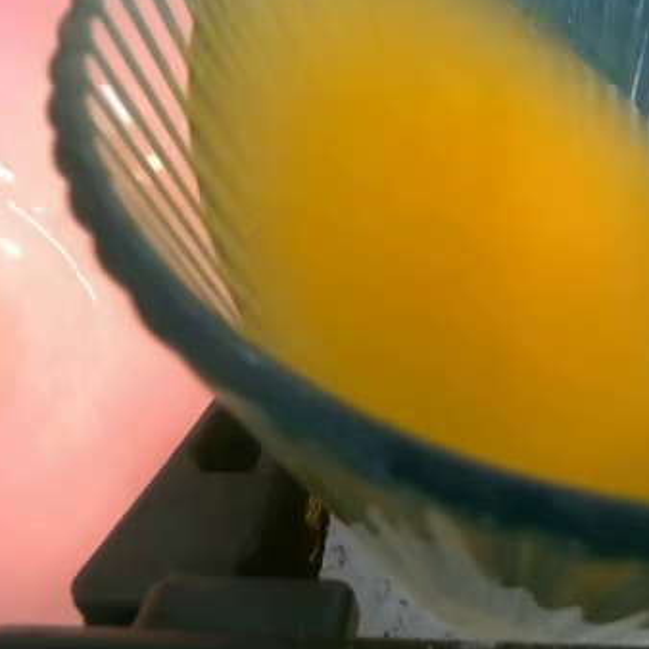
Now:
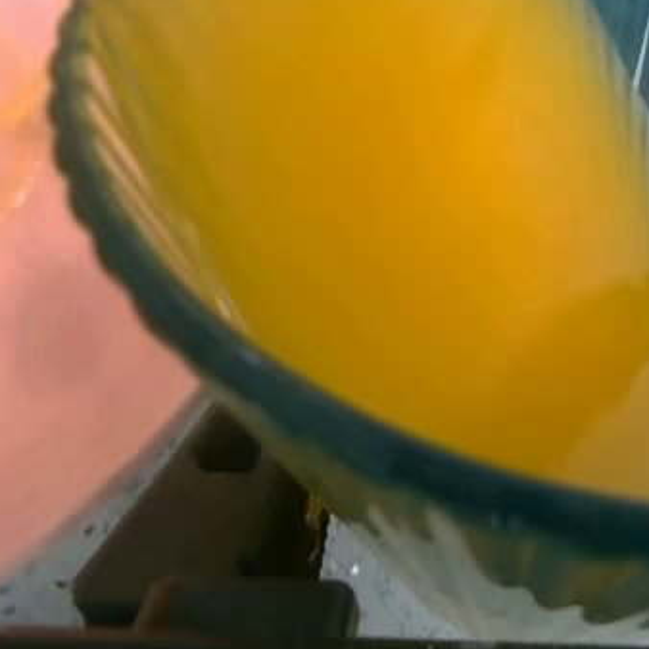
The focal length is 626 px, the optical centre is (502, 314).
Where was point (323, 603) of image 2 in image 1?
on the gripper
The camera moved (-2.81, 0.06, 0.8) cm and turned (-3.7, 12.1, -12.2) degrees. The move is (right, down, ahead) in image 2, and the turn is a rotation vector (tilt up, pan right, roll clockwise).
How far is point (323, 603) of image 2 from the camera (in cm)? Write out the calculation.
Same point in image 1: it moves with the camera, so can't triangulate
Depth ≈ 6.3 cm
